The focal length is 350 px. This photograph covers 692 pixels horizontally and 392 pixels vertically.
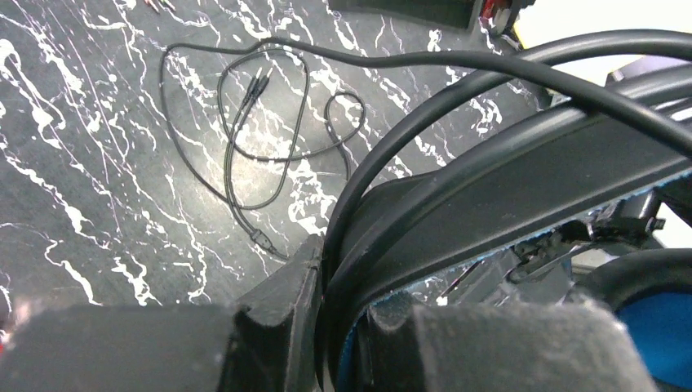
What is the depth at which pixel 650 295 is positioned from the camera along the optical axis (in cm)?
15.4

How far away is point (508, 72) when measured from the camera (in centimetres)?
8.5

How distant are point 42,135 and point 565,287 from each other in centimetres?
69.4

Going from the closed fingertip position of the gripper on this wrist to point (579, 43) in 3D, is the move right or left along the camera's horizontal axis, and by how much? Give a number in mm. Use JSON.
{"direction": "right", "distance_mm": 59}

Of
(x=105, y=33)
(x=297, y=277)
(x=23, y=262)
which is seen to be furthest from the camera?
(x=105, y=33)

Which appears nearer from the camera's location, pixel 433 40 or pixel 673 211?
pixel 673 211

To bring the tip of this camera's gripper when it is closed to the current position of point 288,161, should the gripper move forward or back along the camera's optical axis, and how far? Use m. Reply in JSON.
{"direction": "forward", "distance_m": 0.274}

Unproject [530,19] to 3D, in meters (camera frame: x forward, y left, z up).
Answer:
(0.475, -0.260, 0.245)

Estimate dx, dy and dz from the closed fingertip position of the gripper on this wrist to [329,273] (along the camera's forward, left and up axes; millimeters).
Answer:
(-38, 1, -5)

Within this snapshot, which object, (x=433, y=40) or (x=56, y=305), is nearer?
(x=56, y=305)

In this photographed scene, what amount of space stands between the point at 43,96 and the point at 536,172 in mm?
466

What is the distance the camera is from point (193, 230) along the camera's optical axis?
15.60 inches

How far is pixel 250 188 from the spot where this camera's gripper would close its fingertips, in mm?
285

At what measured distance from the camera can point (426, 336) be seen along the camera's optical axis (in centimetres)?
3.3

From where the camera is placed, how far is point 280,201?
0.421 m

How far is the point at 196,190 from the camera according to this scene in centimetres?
39.9

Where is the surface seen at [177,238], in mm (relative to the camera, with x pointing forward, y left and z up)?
(392, 181, -43)

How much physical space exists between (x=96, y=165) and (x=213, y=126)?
5.04 inches

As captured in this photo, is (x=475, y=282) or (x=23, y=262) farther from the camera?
(x=475, y=282)

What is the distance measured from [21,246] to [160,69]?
0.763 feet

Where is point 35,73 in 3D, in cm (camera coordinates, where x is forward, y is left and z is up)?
(36.4, 31.8, 13.2)

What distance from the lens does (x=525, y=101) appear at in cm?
51.5

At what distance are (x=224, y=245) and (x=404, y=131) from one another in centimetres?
34.4

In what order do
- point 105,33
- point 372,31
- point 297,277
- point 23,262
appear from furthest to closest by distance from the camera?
1. point 372,31
2. point 105,33
3. point 23,262
4. point 297,277

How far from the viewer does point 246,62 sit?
0.418 meters

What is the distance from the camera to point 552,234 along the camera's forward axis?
505 millimetres

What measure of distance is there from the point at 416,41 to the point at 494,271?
33.3 centimetres
